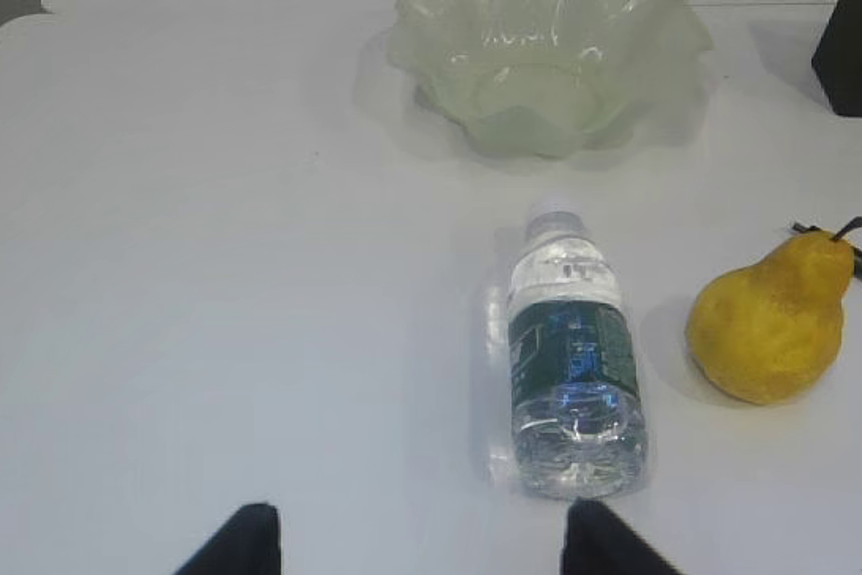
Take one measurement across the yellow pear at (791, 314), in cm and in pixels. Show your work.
Actual span ≈ 6.3 cm
Opposite edges: (763, 259), (823, 374)
Span in the image = √((823 - 763)² + (374 - 259)²) = 130 px
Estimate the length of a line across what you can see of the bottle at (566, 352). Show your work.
Actual span ≈ 5.7 cm
Opposite edges: (511, 362), (630, 341)
Span in the image = √((630 - 511)² + (362 - 341)²) = 121 px
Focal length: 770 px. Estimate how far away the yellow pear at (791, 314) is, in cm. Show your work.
Depth = focal length × actual span / span in the image = 770 × 6.3 / 130 = 37.3 cm
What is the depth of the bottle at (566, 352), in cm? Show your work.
Depth = focal length × actual span / span in the image = 770 × 5.7 / 121 = 36.3 cm
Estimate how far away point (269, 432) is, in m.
0.402
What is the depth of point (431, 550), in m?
0.361
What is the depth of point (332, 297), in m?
0.459
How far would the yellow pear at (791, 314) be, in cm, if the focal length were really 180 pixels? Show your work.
Depth = focal length × actual span / span in the image = 180 × 6.3 / 130 = 8.7 cm
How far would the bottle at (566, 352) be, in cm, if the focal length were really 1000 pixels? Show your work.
Depth = focal length × actual span / span in the image = 1000 × 5.7 / 121 = 47.1 cm
